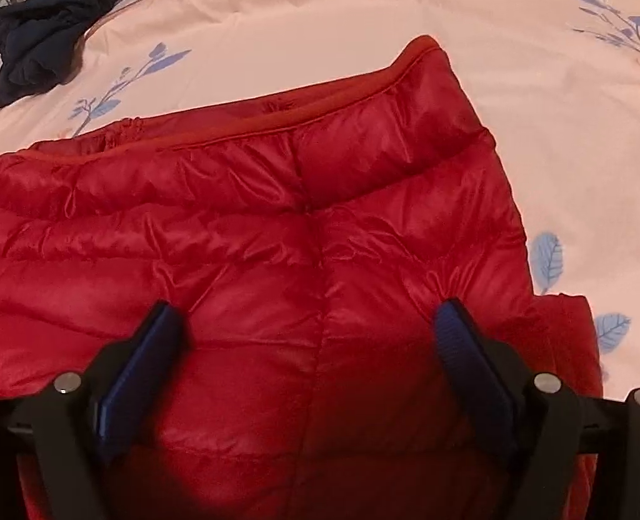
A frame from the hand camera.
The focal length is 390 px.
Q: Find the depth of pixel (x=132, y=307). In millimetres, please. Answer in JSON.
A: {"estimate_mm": 122}
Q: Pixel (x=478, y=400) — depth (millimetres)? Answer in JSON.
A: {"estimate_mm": 83}
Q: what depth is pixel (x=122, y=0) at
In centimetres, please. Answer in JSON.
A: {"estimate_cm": 54.7}
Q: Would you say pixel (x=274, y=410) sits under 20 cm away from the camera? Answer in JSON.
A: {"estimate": true}
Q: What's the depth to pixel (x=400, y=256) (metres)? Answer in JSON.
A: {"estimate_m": 0.127}
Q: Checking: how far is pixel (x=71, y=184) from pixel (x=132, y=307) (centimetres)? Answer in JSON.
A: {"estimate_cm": 7.4}
